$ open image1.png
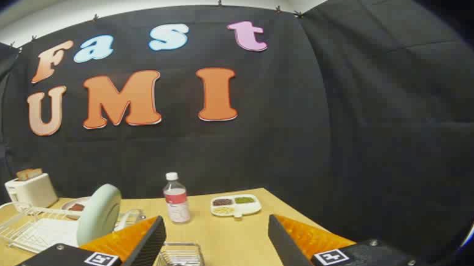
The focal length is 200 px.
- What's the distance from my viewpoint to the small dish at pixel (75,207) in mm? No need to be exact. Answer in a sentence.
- In camera coordinates, the small dish at pixel (75,207) has a depth of 515mm.
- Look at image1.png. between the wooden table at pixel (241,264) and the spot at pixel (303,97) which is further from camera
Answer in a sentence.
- Out of the wooden table at pixel (241,264) and the spot at pixel (303,97), the one further from the camera is the spot at pixel (303,97).
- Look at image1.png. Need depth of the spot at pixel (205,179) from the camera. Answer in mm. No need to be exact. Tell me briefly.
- The spot at pixel (205,179) is at a depth of 799mm.
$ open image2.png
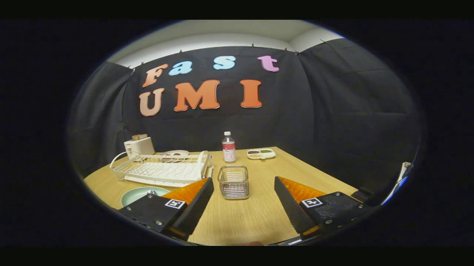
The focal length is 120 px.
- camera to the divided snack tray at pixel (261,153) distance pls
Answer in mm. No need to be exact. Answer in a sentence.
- Looking through the camera, the divided snack tray at pixel (261,153) is about 687mm away.
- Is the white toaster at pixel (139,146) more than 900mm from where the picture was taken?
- no
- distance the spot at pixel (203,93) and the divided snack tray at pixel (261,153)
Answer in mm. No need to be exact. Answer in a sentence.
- Measured point to point, the spot at pixel (203,93) and the divided snack tray at pixel (261,153) are 629mm apart.
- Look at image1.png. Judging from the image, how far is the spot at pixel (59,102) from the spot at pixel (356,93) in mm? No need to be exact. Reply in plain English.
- Straight-line distance, the spot at pixel (59,102) to the spot at pixel (356,93): 1314mm.
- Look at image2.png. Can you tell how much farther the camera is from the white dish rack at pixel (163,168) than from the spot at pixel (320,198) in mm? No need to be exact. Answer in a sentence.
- The white dish rack at pixel (163,168) sits deeper in the scene than the spot at pixel (320,198), by 412mm.
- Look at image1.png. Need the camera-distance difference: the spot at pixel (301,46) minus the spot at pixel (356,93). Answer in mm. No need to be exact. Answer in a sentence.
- Measured from the camera, the spot at pixel (301,46) sits behind the spot at pixel (356,93) by 136mm.
